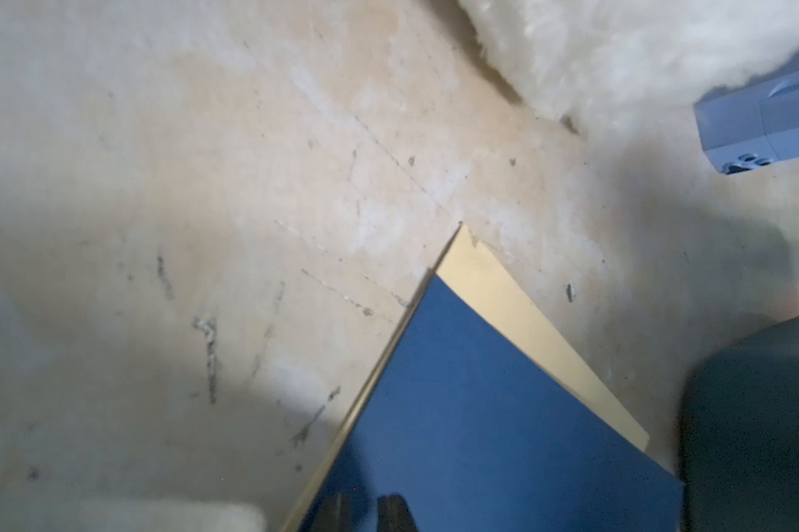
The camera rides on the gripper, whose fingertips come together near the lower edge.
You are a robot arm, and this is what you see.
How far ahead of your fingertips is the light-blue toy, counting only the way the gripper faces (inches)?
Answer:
About 6.5 inches
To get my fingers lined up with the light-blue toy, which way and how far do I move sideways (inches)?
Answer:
Right 7.9 inches
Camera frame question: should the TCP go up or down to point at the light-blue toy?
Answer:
Up
